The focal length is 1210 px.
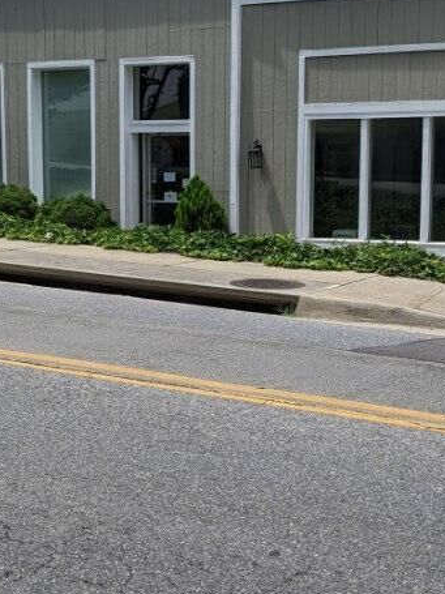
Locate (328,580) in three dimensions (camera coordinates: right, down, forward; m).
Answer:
(0.40, 1.08, 4.65)

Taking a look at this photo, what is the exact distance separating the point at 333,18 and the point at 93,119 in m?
4.44

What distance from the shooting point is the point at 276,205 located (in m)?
18.4

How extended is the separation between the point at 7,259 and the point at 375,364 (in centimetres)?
740

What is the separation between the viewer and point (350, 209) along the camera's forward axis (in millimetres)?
17861

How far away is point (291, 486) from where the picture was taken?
5.80m

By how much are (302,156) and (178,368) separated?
9.91 m

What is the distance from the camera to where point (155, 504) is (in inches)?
215

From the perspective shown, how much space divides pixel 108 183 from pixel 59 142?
1.30 meters

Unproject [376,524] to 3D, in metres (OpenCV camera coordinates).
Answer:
(0.67, 0.99, 5.30)

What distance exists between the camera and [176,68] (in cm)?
1917

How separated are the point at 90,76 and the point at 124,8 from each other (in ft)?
4.06

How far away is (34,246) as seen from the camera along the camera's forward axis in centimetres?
1724

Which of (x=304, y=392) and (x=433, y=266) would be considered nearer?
(x=304, y=392)

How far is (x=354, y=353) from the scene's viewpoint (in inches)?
384

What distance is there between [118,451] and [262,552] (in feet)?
5.16

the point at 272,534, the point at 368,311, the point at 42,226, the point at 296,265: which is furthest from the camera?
the point at 42,226

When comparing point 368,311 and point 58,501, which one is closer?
point 58,501

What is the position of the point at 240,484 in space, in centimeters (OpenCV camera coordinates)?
(9, 90, 580)

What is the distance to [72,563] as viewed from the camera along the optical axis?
472 cm

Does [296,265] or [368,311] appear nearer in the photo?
[368,311]

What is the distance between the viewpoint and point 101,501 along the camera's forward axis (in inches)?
215

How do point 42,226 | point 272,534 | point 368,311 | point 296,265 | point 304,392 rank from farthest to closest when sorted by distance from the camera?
point 42,226 > point 296,265 > point 368,311 > point 304,392 > point 272,534
